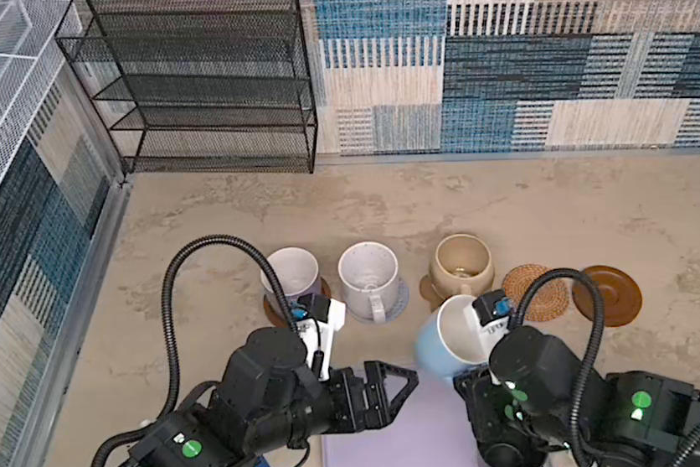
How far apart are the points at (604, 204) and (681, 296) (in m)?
0.21
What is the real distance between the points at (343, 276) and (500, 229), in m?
0.33
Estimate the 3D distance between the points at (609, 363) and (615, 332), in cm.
5.4
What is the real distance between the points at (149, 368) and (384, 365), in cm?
48.0
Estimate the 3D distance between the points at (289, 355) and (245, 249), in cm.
12.7
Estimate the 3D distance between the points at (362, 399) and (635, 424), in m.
0.27
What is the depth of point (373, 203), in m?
1.16
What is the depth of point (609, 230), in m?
1.13
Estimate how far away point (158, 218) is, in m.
1.15
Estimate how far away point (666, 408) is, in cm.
53.4
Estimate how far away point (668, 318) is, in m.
1.00
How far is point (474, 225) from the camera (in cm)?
113.7
